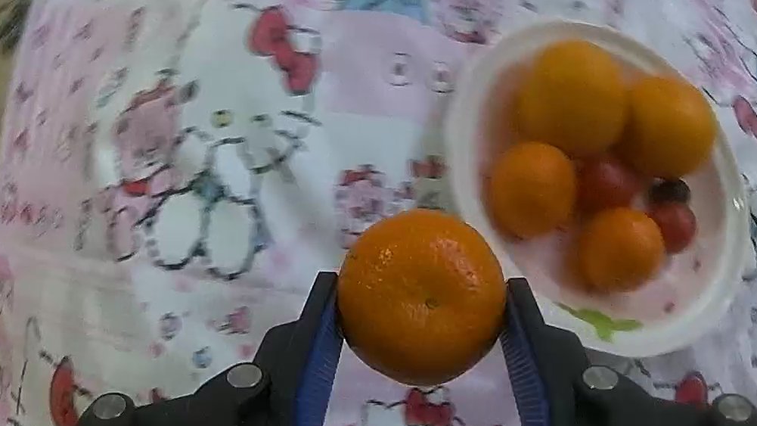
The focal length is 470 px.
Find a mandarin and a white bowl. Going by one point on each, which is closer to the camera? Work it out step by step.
Mandarin: pixel (419, 281), depth ≈ 10.1 cm
White bowl: pixel (659, 318), depth ≈ 21.0 cm
Compare the depths: 10.1 < 21.0
Closer: mandarin
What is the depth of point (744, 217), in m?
0.24
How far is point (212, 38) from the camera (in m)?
0.20
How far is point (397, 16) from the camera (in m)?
0.24
